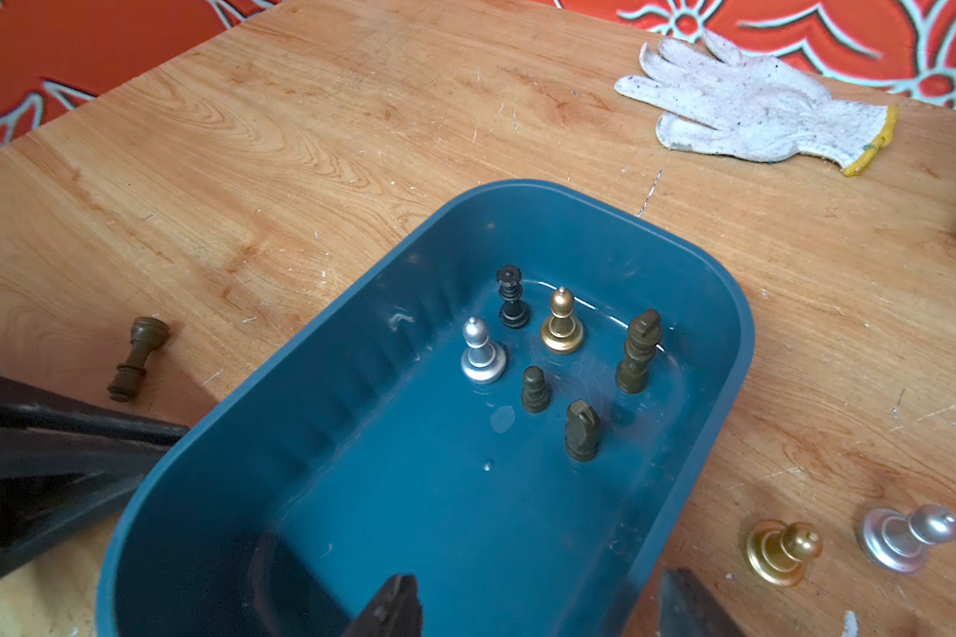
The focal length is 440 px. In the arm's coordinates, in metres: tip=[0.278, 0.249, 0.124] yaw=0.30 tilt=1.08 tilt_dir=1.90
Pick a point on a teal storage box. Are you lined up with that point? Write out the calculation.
Teal storage box: at (400, 499)
Where the gripper would land, going straight down: (552, 635)
Offset right in the image ≈ -0.075 m
Offset up in the image ≈ 0.054 m
Image right, in the arm's axes = (cos(yaw), sin(yaw)) = (cos(0.30), sin(0.30)) = (0.955, 0.296)
Image up, in the arm's axes = (-sin(yaw), cos(yaw)) = (-0.296, 0.955)
Move = offset right * image right + offset up * image up = -0.075 * (0.955, 0.296) + 0.054 * (-0.296, 0.955) = (-0.088, 0.029) m
New position = tip + move = (0.278, 0.249) + (-0.088, 0.029) = (0.190, 0.278) m
Distance to move = sqrt((-0.088)^2 + 0.029^2) = 0.093 m
Lined up (within 0.02 m)? 0.093 >= 0.02, so no
